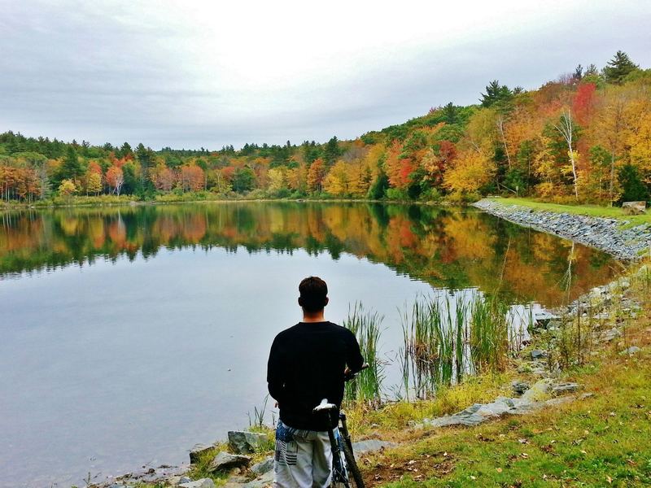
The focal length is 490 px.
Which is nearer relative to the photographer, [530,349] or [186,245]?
[530,349]

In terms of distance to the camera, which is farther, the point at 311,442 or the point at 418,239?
the point at 418,239

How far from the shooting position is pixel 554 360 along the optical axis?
9.62m

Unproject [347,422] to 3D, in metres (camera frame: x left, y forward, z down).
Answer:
(-0.37, 8.24, 2.99)

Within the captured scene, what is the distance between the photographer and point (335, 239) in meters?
38.3

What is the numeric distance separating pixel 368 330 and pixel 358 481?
6675 mm

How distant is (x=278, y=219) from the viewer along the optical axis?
59.8 m

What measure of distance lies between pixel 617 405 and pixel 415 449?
2.54 meters

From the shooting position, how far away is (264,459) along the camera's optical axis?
7.29 meters

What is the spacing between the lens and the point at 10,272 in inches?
1041

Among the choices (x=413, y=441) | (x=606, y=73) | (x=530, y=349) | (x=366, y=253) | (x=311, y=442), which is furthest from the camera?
(x=606, y=73)

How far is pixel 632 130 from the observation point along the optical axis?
3581 cm

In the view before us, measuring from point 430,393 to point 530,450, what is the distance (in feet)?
16.7

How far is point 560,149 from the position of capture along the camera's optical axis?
45469 millimetres

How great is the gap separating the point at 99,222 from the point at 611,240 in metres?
53.1

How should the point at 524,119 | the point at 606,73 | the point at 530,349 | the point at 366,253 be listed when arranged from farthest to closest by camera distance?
the point at 606,73, the point at 524,119, the point at 366,253, the point at 530,349

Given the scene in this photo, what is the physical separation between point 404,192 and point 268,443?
72862mm

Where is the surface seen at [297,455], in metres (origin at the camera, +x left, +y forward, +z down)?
(0.23, 4.04, 1.74)

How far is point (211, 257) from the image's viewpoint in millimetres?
31766

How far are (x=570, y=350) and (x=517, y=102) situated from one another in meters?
65.4

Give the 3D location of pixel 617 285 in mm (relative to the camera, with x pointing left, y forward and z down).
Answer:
(-8368, 14125, 1179)

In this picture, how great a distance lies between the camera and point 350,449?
4.39 meters

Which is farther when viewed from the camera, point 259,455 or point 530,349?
point 530,349
